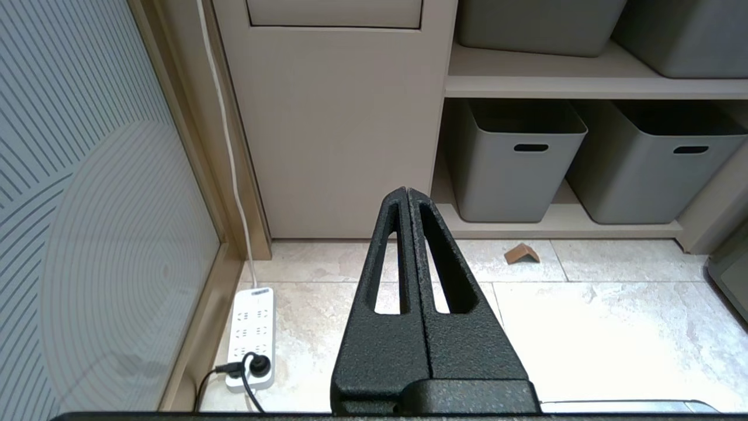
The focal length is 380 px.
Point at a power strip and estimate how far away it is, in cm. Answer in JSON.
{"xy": [253, 317], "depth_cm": 83.8}
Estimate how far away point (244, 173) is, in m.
0.82
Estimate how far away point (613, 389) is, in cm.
77.0
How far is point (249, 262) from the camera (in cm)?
99.0
